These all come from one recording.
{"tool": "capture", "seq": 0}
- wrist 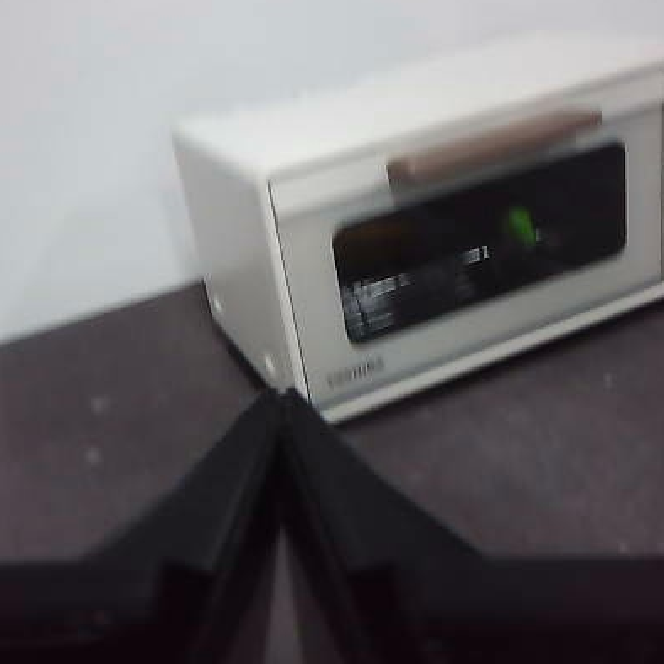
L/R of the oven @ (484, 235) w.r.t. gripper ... right
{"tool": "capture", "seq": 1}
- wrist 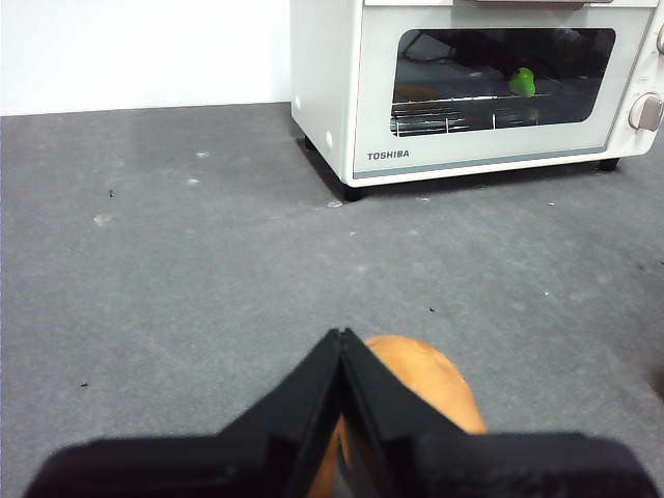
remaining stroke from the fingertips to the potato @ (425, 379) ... 67 millimeters
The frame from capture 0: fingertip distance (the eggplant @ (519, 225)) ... 432 millimeters
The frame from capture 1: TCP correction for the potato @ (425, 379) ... 36 millimeters right; 54 millimeters down
